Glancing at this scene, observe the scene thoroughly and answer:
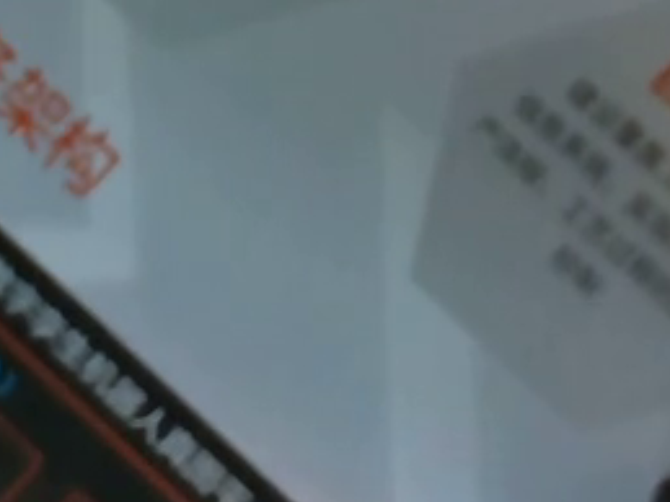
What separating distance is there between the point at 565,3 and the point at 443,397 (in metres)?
0.04

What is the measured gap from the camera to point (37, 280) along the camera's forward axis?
0.14 metres

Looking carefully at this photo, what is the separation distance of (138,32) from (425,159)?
0.03 m

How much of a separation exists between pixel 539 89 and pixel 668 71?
0.01 metres

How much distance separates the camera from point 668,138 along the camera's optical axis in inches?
5.51

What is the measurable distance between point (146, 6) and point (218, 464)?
43 mm

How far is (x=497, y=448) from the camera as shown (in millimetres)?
141

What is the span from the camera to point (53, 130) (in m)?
0.14

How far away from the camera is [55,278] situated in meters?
0.14

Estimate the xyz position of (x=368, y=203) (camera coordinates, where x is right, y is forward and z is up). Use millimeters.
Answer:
(3, 142, 4)

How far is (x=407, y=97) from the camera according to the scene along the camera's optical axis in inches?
5.60

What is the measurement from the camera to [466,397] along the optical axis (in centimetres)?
14.1

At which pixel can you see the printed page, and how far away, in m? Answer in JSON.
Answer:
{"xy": [174, 34], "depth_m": 0.144}

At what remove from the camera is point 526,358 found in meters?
0.14

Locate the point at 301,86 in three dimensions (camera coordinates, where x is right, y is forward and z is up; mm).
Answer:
(-3, 143, 15)
